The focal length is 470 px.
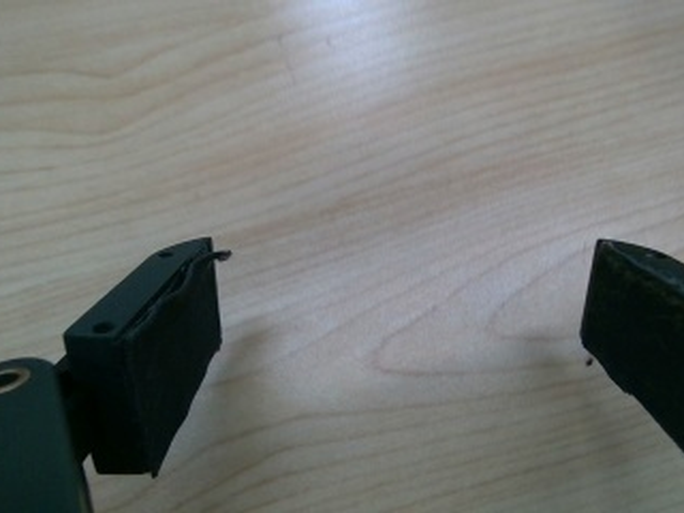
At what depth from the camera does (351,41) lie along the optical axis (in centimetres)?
15.9

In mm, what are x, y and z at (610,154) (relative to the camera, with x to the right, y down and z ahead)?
(77, -29, 131)

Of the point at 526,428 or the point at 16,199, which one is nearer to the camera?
the point at 526,428

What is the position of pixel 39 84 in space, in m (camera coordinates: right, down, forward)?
(-0.101, -0.058, 0.157)

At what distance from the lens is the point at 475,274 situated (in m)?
0.116

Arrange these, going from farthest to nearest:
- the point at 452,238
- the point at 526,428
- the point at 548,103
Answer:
the point at 548,103 > the point at 452,238 > the point at 526,428

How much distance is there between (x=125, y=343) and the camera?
0.064 meters

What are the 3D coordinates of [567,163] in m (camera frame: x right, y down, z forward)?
(0.065, -0.027, 0.131)

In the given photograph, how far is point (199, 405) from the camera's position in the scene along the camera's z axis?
10.6 centimetres

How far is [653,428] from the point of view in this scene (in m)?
0.097

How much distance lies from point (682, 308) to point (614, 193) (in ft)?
0.223

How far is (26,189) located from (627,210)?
0.170 metres

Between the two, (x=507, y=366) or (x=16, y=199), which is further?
(x=16, y=199)

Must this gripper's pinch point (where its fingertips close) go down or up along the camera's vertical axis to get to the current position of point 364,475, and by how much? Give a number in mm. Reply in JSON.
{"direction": "down", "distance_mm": 44}

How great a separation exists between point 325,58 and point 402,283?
0.086 metres

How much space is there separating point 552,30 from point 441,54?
0.041 metres

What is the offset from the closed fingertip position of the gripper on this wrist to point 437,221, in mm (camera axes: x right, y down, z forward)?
(13, -11, 13)

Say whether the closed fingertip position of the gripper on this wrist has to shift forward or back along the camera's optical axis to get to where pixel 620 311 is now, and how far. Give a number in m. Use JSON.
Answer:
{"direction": "back", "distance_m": 0.030}

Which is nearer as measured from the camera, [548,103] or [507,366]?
[507,366]

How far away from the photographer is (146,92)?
15.3cm

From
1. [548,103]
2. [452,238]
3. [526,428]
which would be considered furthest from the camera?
[548,103]

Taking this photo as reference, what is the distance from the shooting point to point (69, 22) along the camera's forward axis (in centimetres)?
17.2

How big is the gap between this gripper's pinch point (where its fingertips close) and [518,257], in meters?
0.033

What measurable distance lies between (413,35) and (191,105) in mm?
79

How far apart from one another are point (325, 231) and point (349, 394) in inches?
1.70

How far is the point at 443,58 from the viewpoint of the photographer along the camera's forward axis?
0.503ft

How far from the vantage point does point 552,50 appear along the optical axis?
0.501ft
